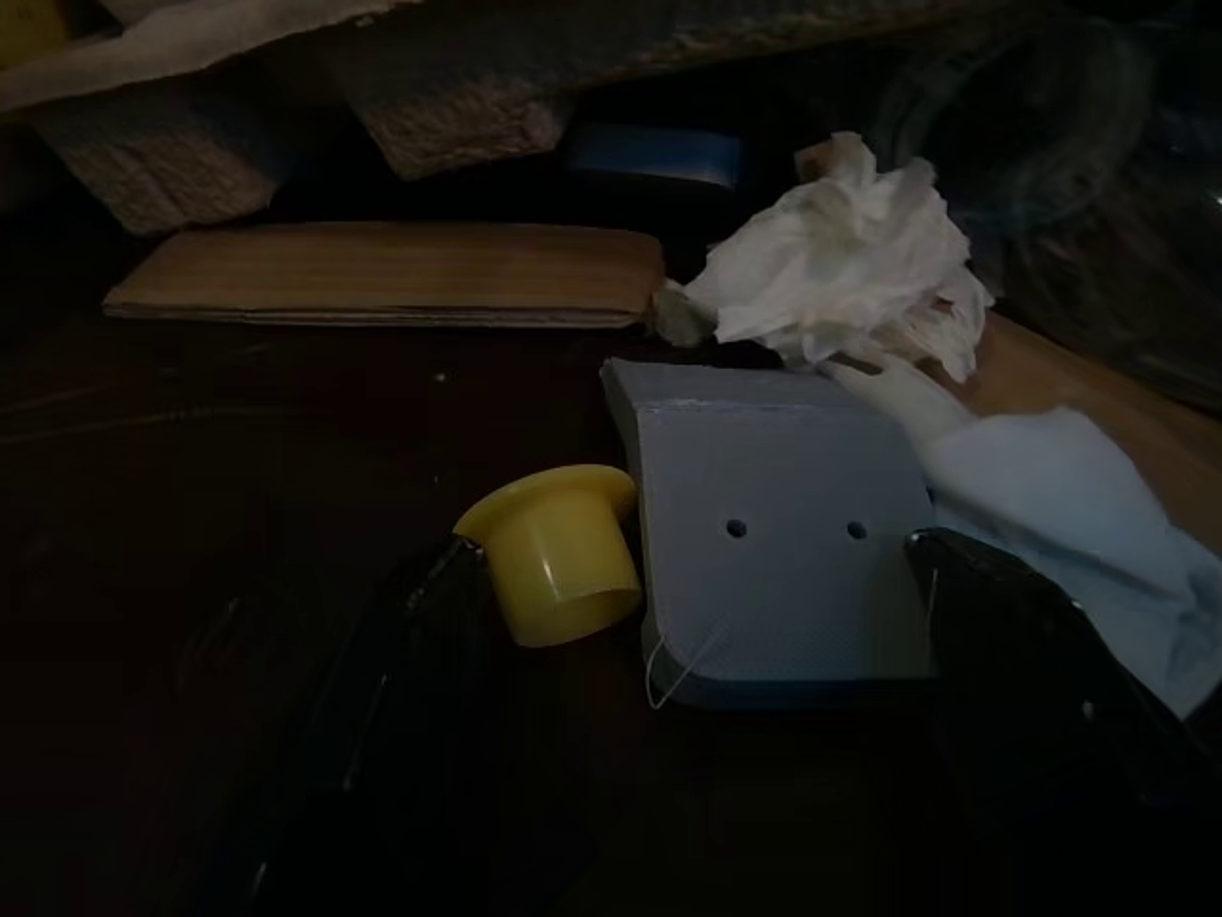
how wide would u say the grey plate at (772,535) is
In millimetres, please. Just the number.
45

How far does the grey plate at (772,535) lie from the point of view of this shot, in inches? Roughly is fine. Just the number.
5

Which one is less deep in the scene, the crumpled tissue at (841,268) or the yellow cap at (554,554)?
yellow cap

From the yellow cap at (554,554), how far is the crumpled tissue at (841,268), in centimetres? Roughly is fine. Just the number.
9

